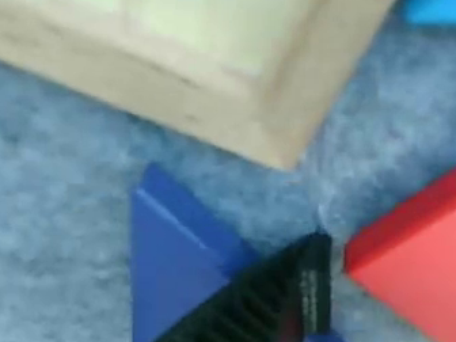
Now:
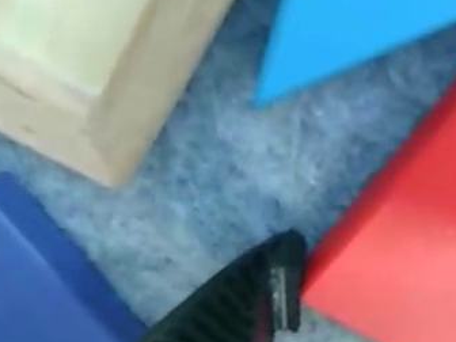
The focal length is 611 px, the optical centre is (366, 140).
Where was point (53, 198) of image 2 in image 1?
[200, 181]
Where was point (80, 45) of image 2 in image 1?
[235, 21]
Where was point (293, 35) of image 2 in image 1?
out of view
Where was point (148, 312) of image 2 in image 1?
hidden
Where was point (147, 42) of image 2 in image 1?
[322, 14]
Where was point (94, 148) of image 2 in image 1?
[262, 132]
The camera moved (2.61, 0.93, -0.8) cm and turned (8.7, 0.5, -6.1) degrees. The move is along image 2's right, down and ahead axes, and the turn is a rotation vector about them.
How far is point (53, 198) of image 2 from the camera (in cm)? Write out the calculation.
Match in image 1: (200, 181)
Lens distortion: small
Without the rotation = (200, 181) rotated by (-8.7, -0.5, 6.1) degrees = (182, 257)
Parallax in x = 182 - 53 = 129 px
Pixels from centre = 182 - 366 = -184 px
Depth = (focal length · move right - pixels from centre · move ahead) / parallax = (611 · 2.61 - (-184) · (-0.8)) / 129 = (1594.71 - 147.2) / 129 = 1447.51 / 129 = 11.2 cm
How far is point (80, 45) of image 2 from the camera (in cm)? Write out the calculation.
Match in image 1: (235, 21)
Lens distortion: small
Without the rotation = (235, 21) rotated by (-8.7, -0.5, 6.1) degrees = (240, 102)
Parallax in x = 240 - 80 = 160 px
Pixels from centre = 240 - 366 = -126 px
Depth = (focal length · move right - pixels from centre · move ahead) / parallax = (611 · 2.61 - (-126) · (-0.8)) / 160 = (1594.71 - 100.8) / 160 = 1493.91 / 160 = 9.3 cm
